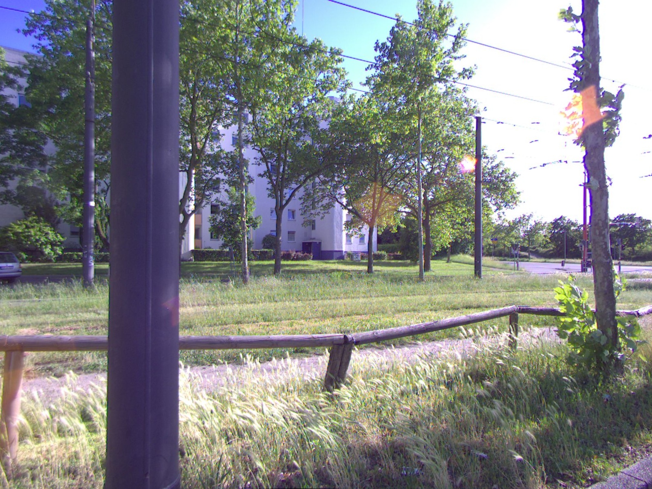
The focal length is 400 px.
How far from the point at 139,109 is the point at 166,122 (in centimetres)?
14

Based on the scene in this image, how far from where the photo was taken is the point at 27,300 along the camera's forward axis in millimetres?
9068

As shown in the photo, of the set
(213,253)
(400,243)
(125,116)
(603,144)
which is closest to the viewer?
(125,116)

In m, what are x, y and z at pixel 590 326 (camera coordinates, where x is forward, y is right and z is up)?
(4.31, 2.73, -0.82)

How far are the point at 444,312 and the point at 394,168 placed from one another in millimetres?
28667

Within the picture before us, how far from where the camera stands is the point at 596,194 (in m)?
4.50

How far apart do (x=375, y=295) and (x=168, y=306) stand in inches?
241

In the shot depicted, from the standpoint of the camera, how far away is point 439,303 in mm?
10618

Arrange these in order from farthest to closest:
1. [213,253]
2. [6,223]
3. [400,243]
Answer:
[400,243] > [213,253] > [6,223]

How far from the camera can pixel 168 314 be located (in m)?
7.66

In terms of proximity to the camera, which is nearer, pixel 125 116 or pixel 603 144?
pixel 125 116

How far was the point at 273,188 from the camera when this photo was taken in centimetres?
2511

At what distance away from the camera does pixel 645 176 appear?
2154 centimetres

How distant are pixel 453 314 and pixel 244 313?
445cm

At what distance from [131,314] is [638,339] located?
7841 millimetres

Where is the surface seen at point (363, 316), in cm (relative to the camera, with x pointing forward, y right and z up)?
(838, 77, -143)

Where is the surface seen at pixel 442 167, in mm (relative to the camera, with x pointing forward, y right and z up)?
(30309, 8607, 5448)

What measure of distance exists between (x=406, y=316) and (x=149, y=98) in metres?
7.37

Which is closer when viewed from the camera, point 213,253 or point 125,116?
point 125,116

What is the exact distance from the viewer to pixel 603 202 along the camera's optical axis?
448cm

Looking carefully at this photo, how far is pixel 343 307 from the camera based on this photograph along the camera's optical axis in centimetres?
973

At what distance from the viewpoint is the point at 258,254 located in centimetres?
4433

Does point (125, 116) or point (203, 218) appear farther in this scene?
point (203, 218)
